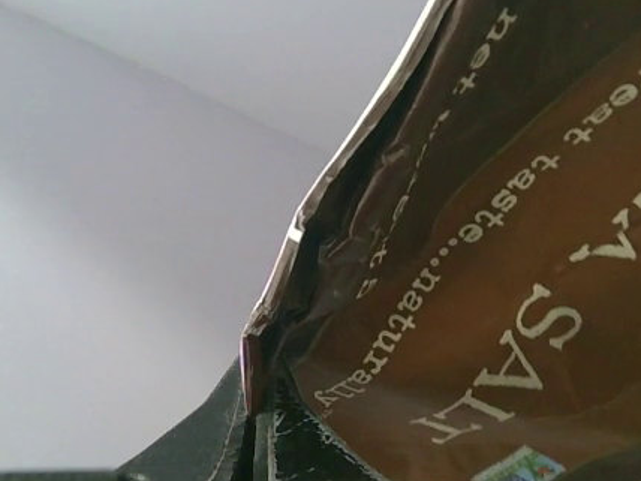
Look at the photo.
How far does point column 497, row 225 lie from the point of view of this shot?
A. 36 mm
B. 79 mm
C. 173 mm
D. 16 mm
C.

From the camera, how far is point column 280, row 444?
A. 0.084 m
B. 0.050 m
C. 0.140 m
A.

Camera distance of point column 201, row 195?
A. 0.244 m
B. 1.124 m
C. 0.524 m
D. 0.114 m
C.

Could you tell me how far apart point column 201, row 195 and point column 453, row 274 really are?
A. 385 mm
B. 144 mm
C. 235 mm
A.

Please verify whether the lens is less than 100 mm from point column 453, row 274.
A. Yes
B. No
B.

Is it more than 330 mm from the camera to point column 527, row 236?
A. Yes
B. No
B.

